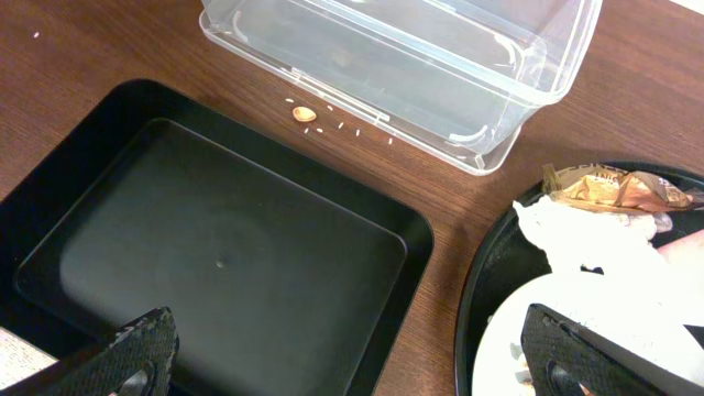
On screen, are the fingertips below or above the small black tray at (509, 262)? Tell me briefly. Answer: In the shot, the fingertips are below the small black tray at (509, 262).
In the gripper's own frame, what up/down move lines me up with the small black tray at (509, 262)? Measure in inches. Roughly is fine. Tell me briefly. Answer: The gripper should go 4 inches down.
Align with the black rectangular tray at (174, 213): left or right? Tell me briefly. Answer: It's left for the black rectangular tray at (174, 213).
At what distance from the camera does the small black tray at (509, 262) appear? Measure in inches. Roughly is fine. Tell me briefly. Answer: 11 inches from the camera.
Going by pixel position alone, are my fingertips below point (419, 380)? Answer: No.
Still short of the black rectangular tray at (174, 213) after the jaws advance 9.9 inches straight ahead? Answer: no
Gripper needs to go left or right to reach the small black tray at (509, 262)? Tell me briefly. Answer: I'm going with right.
